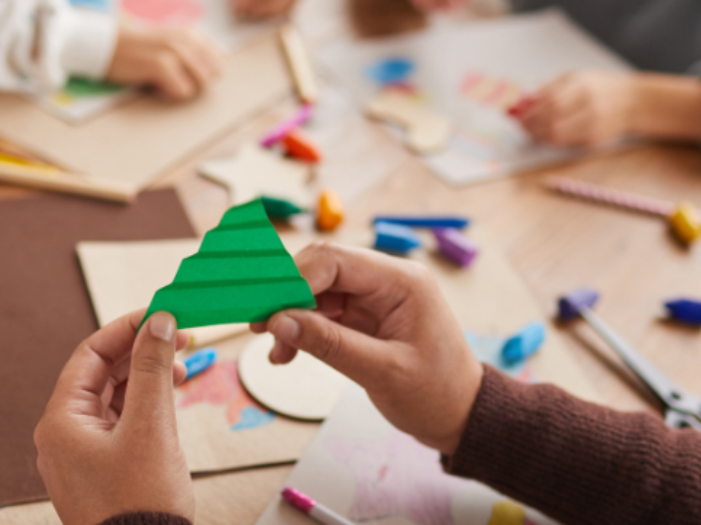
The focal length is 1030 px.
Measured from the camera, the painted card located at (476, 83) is 91.4 centimetres away.
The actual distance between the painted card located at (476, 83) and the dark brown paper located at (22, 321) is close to 48.2 centimetres.
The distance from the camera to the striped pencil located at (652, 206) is 81.1 centimetres.
